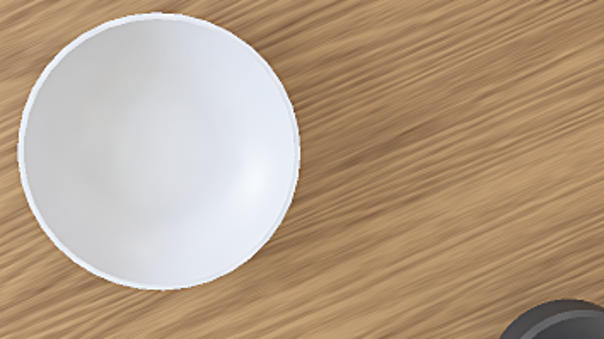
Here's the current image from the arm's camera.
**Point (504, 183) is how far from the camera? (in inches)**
17.2

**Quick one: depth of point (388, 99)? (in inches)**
16.3

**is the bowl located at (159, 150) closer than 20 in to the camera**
yes

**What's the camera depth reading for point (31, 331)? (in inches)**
16.1

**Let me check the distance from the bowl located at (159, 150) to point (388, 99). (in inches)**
5.2

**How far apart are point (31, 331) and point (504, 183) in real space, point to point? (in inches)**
11.5

